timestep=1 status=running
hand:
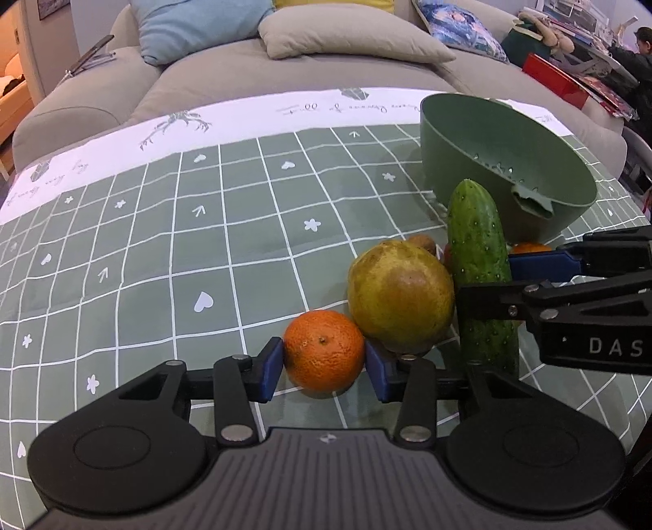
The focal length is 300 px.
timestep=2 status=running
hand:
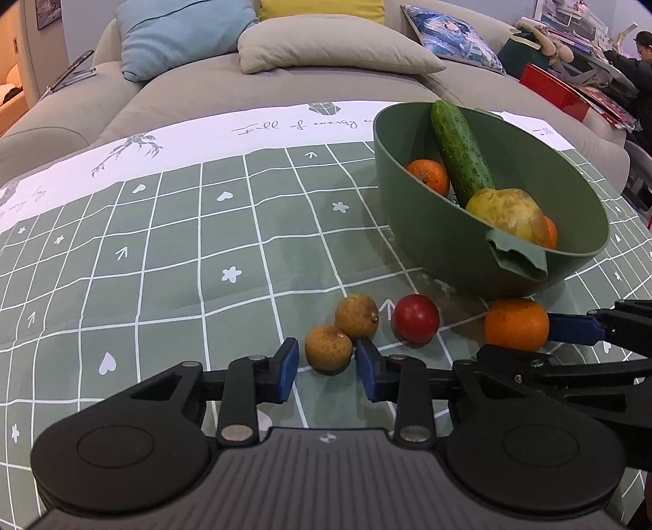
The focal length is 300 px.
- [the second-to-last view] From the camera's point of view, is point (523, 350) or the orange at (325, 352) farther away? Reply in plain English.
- That would be point (523, 350).
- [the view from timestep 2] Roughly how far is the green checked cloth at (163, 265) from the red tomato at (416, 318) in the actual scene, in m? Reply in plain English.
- About 0.182 m, straight-line.
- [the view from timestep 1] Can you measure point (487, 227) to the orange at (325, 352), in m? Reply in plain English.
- Estimated: 0.113 m.
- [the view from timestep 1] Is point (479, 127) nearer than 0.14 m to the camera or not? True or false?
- False
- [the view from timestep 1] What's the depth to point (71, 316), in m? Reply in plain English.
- That's 0.187 m.
